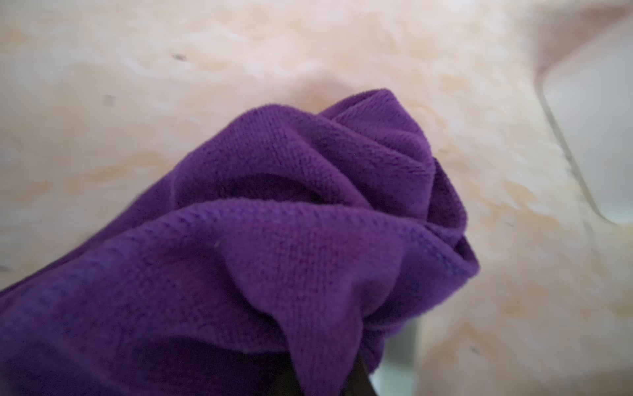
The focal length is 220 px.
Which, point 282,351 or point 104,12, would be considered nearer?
point 282,351

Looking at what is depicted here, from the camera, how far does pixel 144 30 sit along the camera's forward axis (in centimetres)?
13.7

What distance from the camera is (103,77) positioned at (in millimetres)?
128

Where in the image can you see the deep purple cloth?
(291, 239)

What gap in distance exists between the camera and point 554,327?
0.457 ft

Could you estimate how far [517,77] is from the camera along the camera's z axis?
17.3cm

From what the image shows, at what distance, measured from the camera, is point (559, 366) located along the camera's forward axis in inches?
5.32

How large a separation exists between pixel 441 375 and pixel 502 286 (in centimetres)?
6.4

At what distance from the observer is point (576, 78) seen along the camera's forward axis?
16.1 cm

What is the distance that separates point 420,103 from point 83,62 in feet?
0.692

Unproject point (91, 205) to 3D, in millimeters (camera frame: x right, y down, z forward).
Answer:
(-118, 5, 115)

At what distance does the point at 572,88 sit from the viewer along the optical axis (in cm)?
16.4

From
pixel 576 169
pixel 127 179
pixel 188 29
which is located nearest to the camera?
pixel 127 179

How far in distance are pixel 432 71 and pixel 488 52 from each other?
2.20 inches

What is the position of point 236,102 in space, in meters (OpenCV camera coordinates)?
(-0.050, -0.053, 0.136)

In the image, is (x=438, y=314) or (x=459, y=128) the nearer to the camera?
(x=438, y=314)

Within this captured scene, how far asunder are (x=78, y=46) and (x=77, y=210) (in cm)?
9.2

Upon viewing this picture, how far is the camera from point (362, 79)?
0.152m
